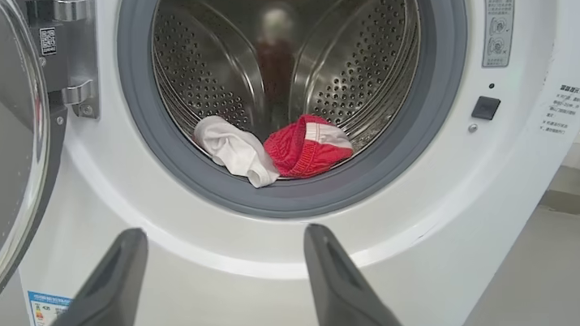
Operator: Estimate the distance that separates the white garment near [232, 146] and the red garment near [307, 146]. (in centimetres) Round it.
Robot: 10
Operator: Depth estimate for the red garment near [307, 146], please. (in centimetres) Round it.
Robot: 50
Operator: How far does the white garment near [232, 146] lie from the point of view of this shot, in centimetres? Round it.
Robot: 46
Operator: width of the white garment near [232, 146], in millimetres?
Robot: 51
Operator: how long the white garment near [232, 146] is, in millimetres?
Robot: 114
